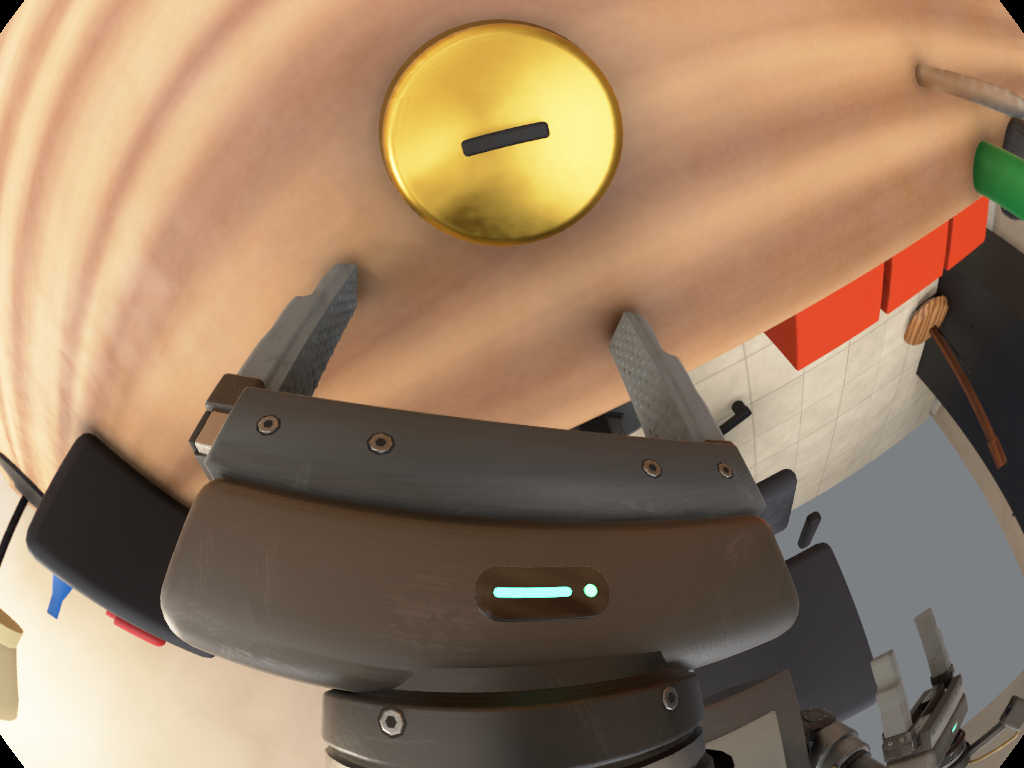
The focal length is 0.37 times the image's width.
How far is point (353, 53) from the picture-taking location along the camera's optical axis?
0.082 metres

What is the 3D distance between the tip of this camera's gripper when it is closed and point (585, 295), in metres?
0.040

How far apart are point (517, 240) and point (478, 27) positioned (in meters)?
0.056

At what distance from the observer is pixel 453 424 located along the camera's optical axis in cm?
6.6

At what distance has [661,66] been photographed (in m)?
0.090

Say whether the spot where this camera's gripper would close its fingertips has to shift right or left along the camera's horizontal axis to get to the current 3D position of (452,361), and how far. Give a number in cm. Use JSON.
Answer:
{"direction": "left", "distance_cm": 1.9}

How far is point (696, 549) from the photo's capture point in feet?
0.180

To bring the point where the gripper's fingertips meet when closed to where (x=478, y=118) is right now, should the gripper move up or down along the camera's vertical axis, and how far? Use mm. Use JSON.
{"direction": "up", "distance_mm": 29}

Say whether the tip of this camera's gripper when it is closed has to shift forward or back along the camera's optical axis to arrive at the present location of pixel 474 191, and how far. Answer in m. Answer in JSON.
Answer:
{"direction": "back", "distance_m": 0.066}

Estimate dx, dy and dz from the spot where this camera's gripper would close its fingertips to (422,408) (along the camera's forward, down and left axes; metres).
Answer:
(0.041, 0.044, 0.038)

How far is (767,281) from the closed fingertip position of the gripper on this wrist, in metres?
0.135

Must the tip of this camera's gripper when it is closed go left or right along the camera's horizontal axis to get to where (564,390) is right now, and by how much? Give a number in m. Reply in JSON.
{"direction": "right", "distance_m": 0.035}

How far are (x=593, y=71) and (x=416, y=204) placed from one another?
54mm

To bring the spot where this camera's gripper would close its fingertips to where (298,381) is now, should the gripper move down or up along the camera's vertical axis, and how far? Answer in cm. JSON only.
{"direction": "down", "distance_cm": 3.1}

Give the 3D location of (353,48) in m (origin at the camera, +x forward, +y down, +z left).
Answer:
(0.081, -0.112, 0.053)

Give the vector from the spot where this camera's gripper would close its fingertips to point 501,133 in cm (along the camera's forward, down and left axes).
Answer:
(-8.0, -2.3, -0.6)

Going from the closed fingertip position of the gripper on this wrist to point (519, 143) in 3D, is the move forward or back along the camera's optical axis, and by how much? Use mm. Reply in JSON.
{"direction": "back", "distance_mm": 77}

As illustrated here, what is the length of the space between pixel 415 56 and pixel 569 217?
73 mm

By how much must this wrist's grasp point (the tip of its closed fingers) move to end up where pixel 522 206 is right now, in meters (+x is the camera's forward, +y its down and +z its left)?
(-0.063, -0.012, -0.011)

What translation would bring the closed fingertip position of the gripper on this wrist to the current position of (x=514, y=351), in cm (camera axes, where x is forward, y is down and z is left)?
(2.1, 1.7, -0.9)
